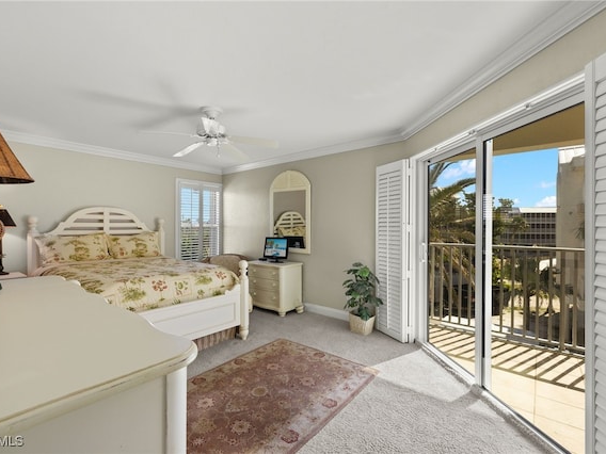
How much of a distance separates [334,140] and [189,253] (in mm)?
3204

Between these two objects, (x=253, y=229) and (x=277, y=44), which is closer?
(x=277, y=44)

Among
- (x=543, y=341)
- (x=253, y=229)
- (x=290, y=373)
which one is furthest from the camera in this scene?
(x=253, y=229)

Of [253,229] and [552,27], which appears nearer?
[552,27]

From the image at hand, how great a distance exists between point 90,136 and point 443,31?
3.94m

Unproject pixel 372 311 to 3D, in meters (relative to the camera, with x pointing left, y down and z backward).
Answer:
(-0.86, 1.05, -3.80)

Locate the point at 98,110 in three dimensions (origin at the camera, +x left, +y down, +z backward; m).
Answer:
(1.95, -1.11, -2.81)

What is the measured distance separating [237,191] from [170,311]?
10.3ft

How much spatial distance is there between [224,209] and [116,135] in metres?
2.44

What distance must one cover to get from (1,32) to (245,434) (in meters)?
2.79

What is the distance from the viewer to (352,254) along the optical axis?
4069mm

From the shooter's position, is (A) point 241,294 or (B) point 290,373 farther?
(A) point 241,294

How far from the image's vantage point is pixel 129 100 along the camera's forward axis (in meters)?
2.59

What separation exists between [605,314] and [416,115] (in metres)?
2.28

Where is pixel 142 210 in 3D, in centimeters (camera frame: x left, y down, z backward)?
(255, -26, -470)

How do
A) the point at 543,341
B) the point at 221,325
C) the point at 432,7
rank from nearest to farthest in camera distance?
the point at 432,7, the point at 543,341, the point at 221,325

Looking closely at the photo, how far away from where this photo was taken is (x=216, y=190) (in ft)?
18.8

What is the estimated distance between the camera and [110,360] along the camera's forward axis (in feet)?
1.97

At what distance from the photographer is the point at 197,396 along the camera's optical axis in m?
2.24

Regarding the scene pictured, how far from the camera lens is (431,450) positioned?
181cm

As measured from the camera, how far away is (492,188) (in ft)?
7.77

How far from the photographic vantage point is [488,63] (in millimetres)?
2076

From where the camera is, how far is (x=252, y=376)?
2.56 metres
